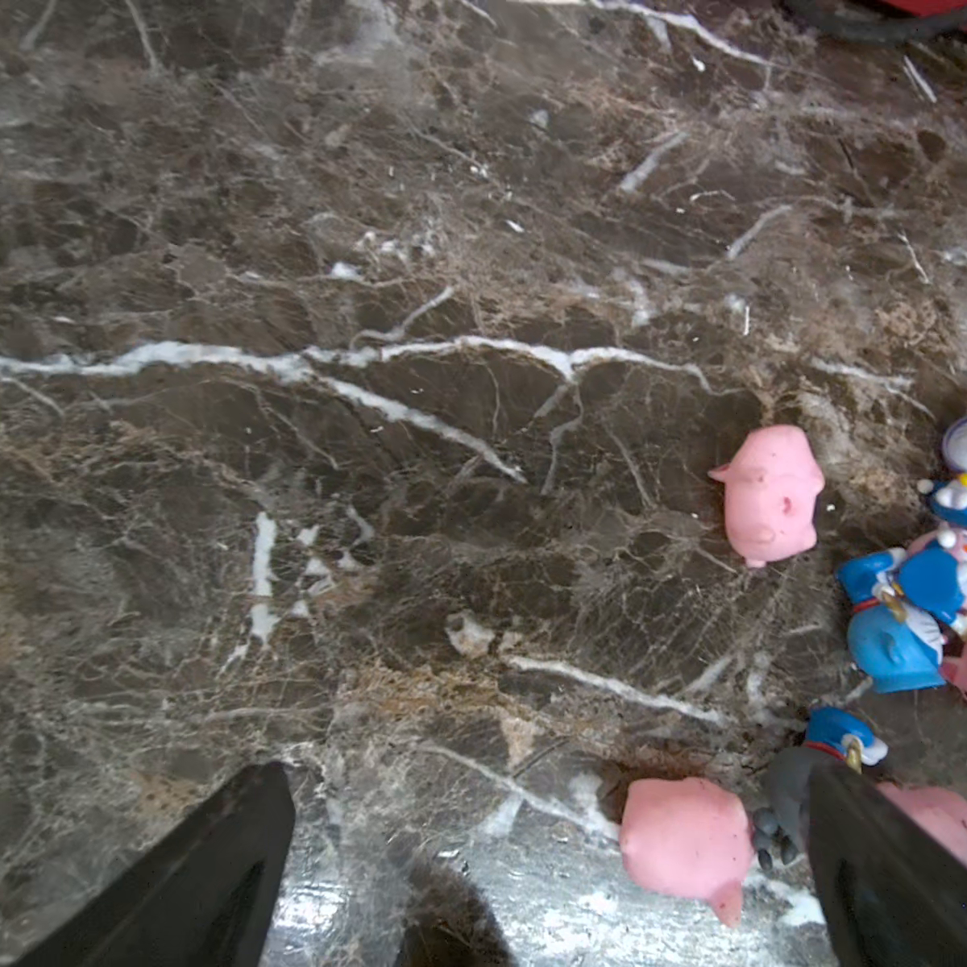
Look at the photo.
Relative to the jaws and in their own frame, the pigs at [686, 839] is 1.7 inches to the right, 3.0 inches down and 1.5 inches forward.
